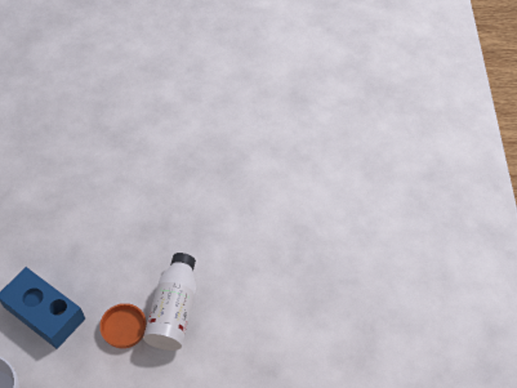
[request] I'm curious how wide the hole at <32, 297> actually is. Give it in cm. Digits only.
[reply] 2.6
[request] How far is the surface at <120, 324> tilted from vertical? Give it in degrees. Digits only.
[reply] 90
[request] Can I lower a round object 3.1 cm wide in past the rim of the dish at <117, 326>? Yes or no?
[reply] yes
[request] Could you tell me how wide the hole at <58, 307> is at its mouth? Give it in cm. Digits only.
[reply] 2.1
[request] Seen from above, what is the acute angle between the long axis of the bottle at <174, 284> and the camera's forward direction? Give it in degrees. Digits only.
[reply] 7
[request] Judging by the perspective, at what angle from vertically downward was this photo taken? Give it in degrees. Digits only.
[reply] 34
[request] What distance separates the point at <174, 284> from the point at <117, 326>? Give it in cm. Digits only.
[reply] 9.2
